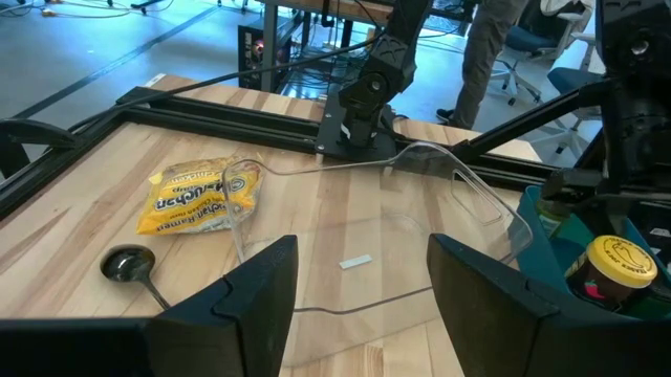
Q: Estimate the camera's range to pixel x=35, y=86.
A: 2141 mm
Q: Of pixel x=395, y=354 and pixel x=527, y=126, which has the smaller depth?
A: Pixel x=395, y=354
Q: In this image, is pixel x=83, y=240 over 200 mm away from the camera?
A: Yes
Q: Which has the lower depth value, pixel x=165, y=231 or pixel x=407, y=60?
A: Pixel x=165, y=231
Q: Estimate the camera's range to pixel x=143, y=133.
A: 510 mm
